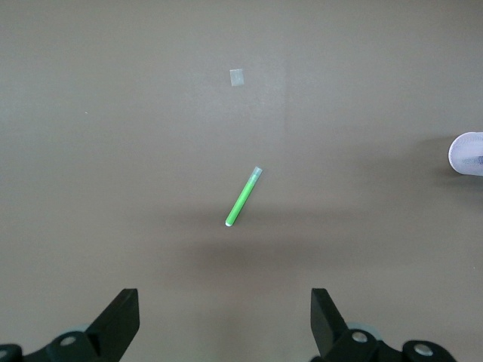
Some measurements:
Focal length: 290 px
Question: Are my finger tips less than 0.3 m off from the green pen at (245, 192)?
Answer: no

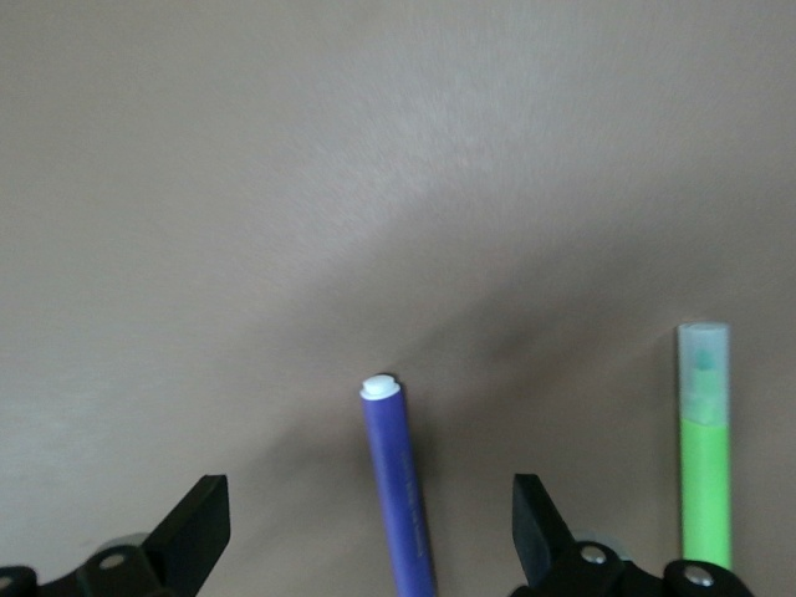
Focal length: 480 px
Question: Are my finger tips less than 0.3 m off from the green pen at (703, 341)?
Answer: yes

